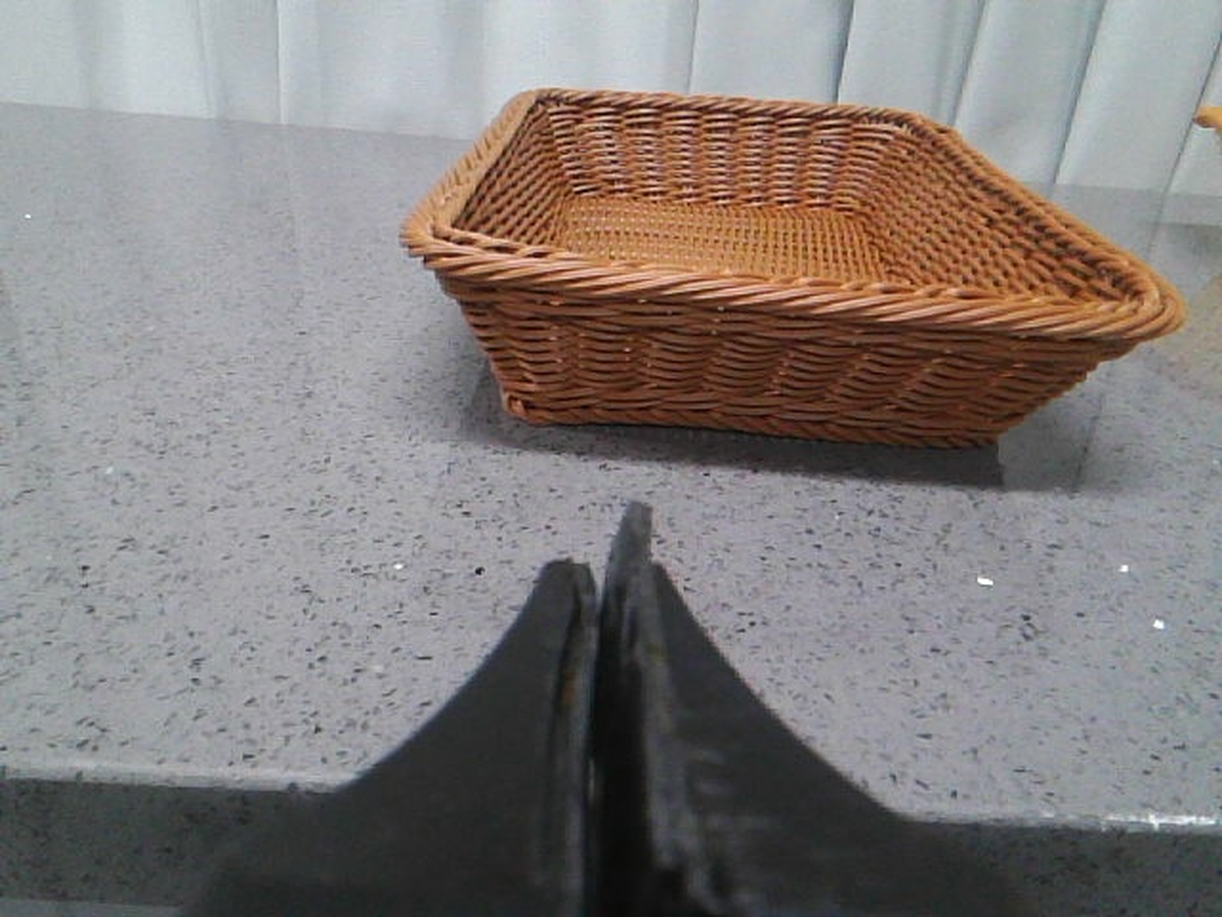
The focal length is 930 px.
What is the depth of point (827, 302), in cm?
26.3
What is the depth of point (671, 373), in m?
0.296
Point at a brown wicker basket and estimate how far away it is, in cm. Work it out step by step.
Position in the image: (783, 325)
Edge pixels: (404, 246), (1176, 292)
Size in the image = √((1176 - 404)² + (292 - 246)²) = 773 px
True size ≈ 23.4 cm
Depth = focal length × true size / size in the image = 930 × 23.4 / 773 = 28.2 cm
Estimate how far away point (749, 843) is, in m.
0.060
